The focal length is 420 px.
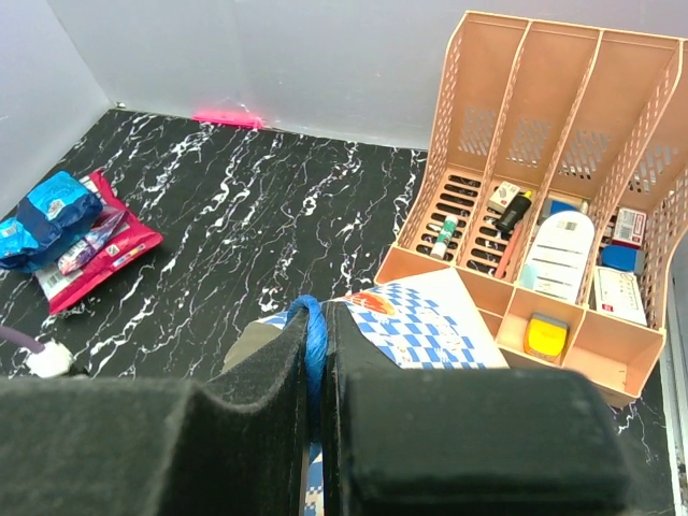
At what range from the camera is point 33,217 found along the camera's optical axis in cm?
64.4

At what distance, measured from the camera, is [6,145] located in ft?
2.603

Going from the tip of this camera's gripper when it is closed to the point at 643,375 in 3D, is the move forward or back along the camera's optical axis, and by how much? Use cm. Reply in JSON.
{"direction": "forward", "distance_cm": 32.1}

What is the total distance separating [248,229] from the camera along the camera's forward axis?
71.5 centimetres

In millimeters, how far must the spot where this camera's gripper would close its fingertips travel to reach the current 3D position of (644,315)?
504

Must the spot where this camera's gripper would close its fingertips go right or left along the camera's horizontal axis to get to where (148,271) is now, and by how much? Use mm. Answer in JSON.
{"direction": "left", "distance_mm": 309}

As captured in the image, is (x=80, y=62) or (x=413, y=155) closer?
(x=413, y=155)

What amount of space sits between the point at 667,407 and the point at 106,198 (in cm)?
87.5

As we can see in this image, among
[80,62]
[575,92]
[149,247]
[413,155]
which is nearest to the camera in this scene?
[575,92]

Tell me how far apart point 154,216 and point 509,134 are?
23.98 inches

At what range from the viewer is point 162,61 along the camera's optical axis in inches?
33.16

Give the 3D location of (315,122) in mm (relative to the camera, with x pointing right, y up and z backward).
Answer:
(-58, 279, -841)

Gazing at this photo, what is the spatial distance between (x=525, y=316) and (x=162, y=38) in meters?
0.807

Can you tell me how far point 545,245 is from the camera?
0.581m

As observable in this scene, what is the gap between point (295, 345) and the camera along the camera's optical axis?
0.340 feet

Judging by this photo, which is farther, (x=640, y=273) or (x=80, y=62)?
(x=80, y=62)

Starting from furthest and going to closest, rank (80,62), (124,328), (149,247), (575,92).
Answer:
(80,62)
(149,247)
(124,328)
(575,92)

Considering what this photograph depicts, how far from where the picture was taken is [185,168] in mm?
818

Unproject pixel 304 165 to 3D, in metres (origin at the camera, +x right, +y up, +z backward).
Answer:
(-0.075, 0.182, -0.793)

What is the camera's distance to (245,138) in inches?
33.66

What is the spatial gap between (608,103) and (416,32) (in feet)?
0.974

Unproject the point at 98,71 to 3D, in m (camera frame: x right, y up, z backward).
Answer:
(-0.540, 0.418, -0.916)

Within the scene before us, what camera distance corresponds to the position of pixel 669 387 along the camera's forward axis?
1.674 feet

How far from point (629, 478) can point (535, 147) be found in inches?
27.24

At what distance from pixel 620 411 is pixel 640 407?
594 millimetres

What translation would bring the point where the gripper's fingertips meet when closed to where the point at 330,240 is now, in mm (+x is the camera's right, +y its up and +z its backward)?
(-15, 52, -536)

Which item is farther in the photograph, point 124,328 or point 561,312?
point 124,328
